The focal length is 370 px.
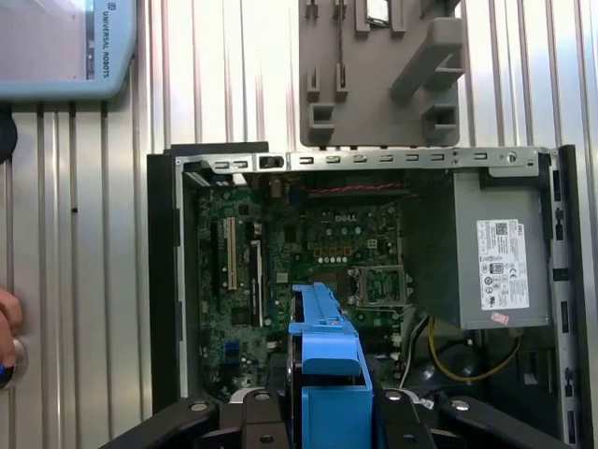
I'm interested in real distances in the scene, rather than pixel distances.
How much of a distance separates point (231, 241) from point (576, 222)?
1.131 ft

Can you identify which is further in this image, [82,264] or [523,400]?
[82,264]

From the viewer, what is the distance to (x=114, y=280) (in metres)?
0.467

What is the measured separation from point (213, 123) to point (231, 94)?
0.045 m

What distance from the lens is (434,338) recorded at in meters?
0.468

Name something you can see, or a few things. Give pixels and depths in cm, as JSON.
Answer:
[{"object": "power supply", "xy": [490, 252], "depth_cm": 32.2}]

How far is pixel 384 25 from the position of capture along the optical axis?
479 millimetres

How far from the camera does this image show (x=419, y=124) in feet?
1.579

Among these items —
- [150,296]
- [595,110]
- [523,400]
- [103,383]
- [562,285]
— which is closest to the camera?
[150,296]

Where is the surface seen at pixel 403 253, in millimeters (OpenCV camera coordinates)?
(132, 30, 461)

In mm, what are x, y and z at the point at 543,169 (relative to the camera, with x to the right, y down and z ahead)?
(213, -52, 317)

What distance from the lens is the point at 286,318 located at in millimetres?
454

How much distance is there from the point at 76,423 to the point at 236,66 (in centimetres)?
49.6

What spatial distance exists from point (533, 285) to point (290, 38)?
1.333ft

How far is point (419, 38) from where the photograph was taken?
1.588 feet

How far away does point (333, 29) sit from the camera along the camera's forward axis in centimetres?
48.3

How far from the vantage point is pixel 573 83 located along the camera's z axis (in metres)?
0.498

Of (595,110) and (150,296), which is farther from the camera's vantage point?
(595,110)
